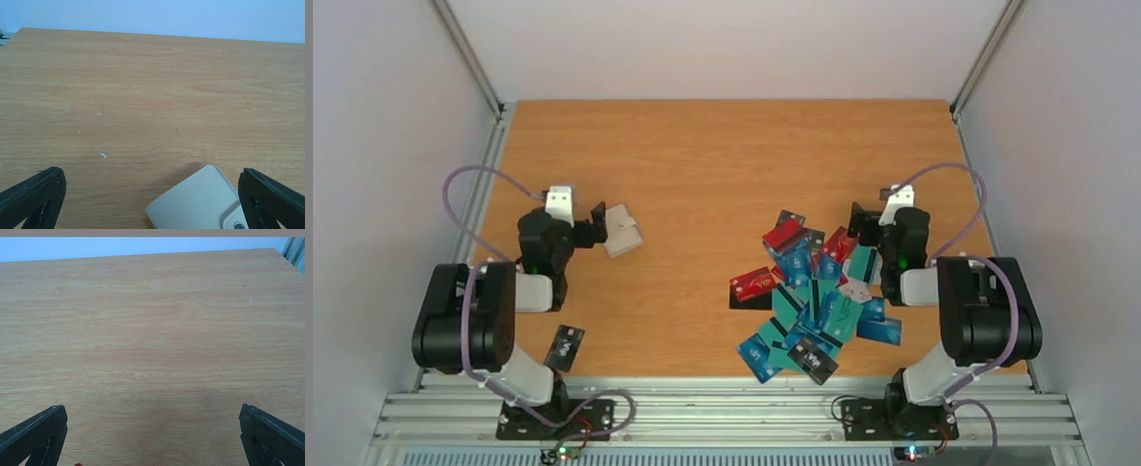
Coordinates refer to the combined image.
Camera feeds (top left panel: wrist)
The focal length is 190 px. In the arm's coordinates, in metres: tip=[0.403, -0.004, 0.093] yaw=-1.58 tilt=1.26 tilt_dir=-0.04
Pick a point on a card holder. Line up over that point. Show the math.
Card holder: pixel (200, 202)
Going straight down, the gripper lands at: (142, 227)
Offset right in the image ~ 0.047 m
Offset up in the image ~ 0.015 m
Image right, in the arm's axes = (cos(yaw), sin(yaw)) = (cos(-1.58), sin(-1.58)) = (-0.009, -1.000)
Image up, in the arm's axes = (-sin(yaw), cos(yaw)) = (1.000, -0.009)
Move = offset right * image right + offset up * image up = 0.047 * (-0.009, -1.000) + 0.015 * (1.000, -0.009) = (0.015, -0.047) m
Target = tip + move = (0.403, -0.004) + (0.015, -0.047) = (0.418, -0.051) m
Length of the move = sqrt(0.015**2 + (-0.047)**2) = 0.049 m
Already lined up (within 0.02 m)? 0.049 >= 0.02, so no
